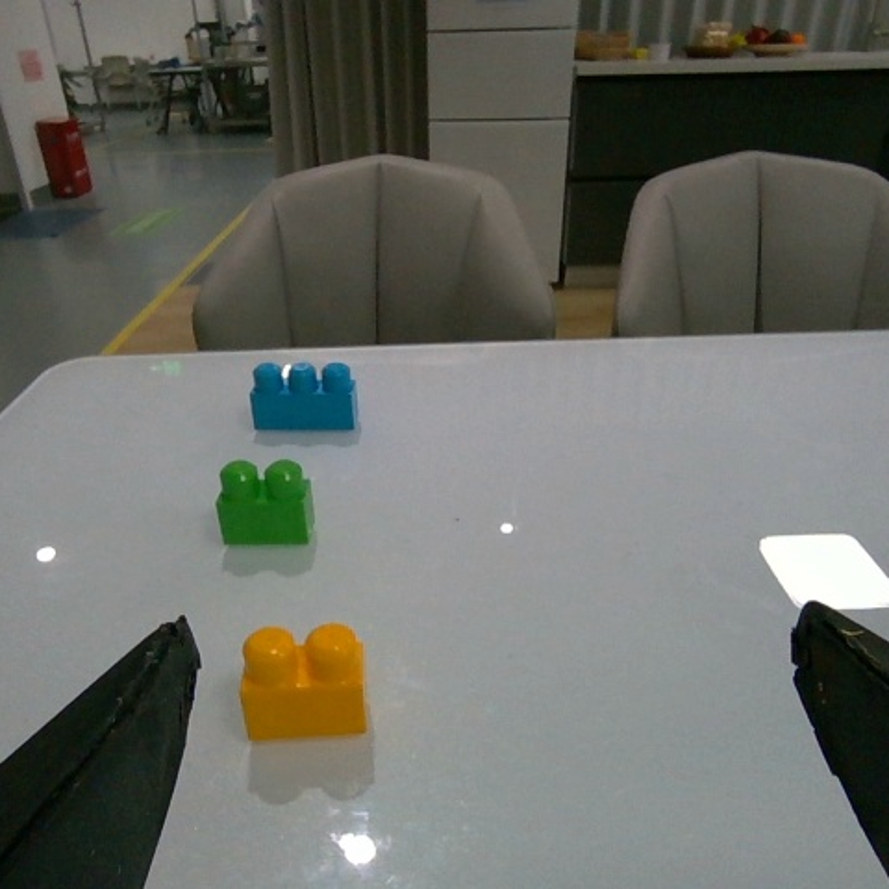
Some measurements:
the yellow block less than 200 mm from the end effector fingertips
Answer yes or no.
No.

